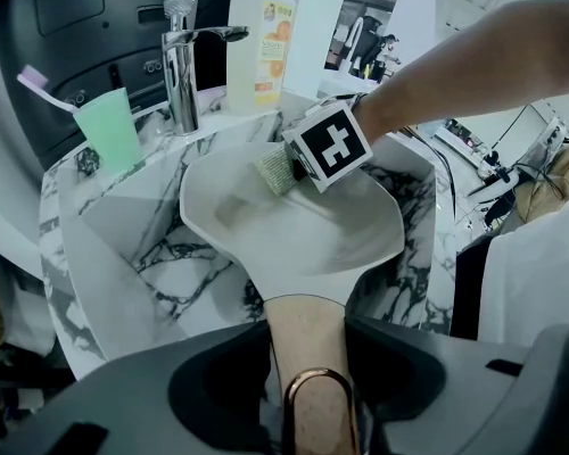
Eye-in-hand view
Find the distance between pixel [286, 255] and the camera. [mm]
approx. 269 mm

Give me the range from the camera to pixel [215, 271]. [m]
approx. 0.255 m

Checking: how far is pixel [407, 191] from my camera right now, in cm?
approx. 28.1 cm

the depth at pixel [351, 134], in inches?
approx. 6.2 in

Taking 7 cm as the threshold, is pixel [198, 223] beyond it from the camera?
yes

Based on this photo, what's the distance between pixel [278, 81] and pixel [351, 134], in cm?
approx. 23.7 cm

